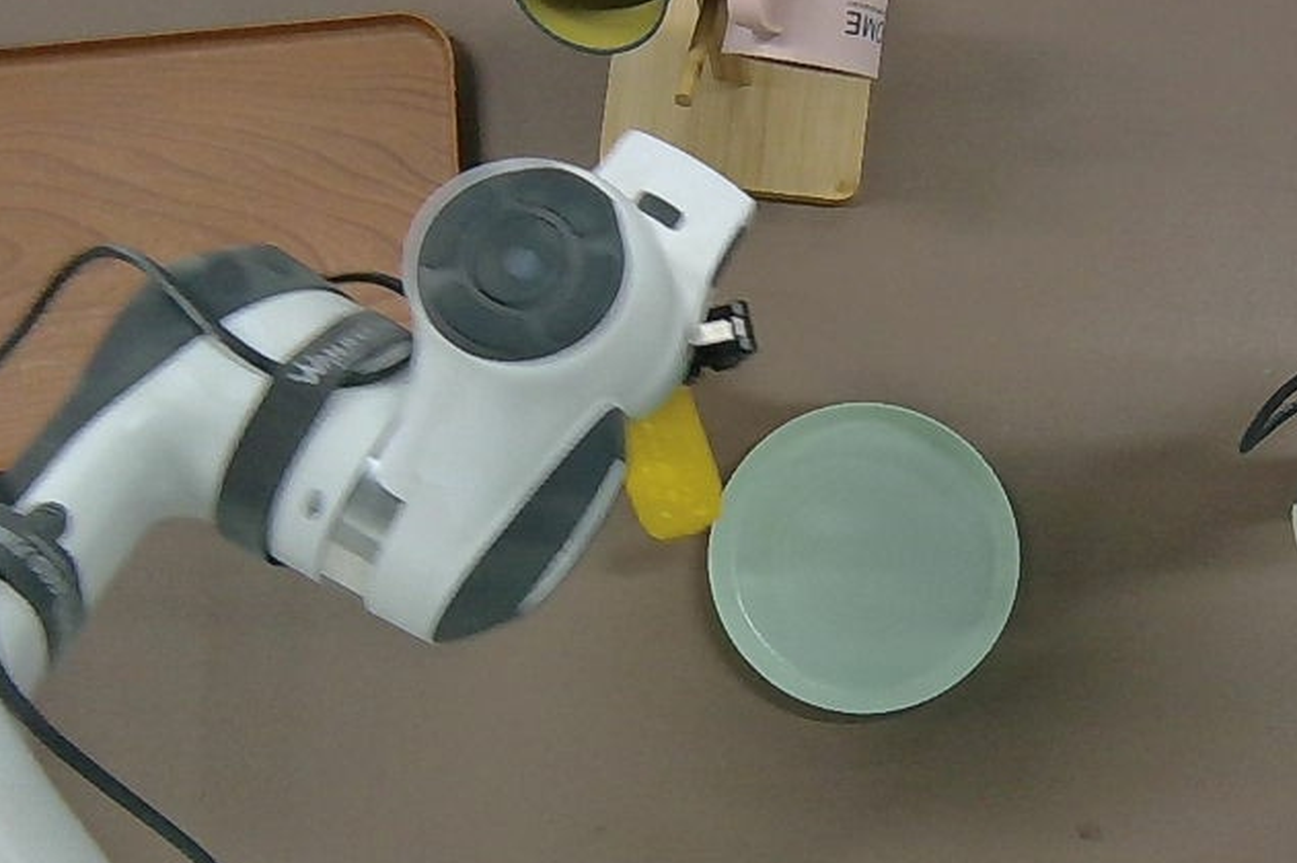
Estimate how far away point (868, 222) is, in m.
0.87
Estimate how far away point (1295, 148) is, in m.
0.88
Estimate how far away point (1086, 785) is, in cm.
84.2
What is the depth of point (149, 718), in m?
0.84
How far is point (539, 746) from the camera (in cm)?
84.1
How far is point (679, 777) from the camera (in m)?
0.84
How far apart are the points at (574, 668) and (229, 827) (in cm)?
22.2
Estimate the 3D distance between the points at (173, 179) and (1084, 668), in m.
0.63
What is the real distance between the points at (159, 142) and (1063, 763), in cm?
67.0
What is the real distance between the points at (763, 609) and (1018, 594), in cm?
15.3
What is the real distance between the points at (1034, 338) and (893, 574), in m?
0.17
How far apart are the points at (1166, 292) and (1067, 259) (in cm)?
6.4
